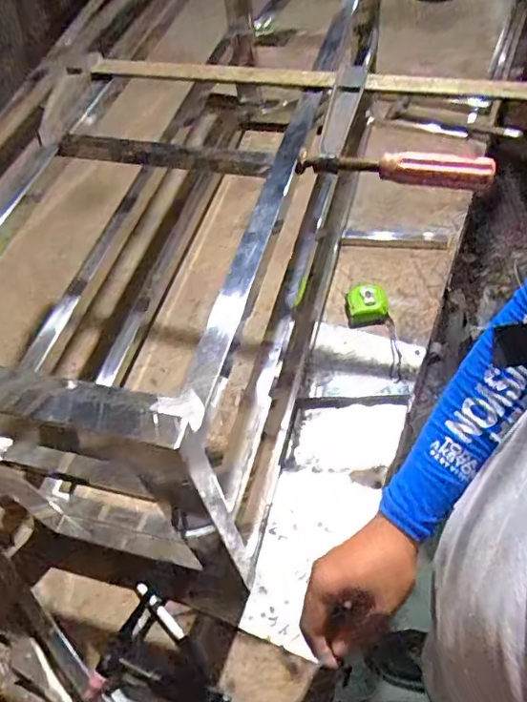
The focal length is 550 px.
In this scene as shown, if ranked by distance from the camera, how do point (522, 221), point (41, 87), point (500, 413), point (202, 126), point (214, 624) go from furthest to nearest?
point (522, 221) → point (41, 87) → point (202, 126) → point (214, 624) → point (500, 413)

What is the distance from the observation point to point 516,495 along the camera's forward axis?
13.76 inches

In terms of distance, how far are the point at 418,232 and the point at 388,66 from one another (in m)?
0.601

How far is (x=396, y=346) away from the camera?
86.1cm

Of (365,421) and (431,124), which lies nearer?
(365,421)

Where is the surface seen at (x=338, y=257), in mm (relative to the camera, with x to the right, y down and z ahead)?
(132, -166, 965)

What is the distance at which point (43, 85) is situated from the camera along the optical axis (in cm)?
133.6

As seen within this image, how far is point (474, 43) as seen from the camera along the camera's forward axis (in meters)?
1.451

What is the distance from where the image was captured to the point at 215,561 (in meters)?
0.678

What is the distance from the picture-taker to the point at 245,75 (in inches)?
25.38

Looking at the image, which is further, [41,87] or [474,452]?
[41,87]

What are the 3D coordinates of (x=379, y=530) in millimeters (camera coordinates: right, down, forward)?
(108, 167, 507)

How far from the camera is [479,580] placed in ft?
1.184

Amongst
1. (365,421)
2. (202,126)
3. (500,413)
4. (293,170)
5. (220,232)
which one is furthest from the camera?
(202,126)

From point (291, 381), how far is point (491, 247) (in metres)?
1.492

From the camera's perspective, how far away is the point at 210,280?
3.336 ft

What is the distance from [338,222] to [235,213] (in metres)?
0.207

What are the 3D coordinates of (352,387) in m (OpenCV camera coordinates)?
(0.134, 0.055, 0.821)

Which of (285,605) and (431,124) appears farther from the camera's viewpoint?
(431,124)

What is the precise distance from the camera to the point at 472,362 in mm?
486

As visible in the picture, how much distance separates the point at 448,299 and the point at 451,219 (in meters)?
0.177

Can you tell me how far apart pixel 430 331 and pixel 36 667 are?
0.706 metres

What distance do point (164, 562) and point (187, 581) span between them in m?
0.038
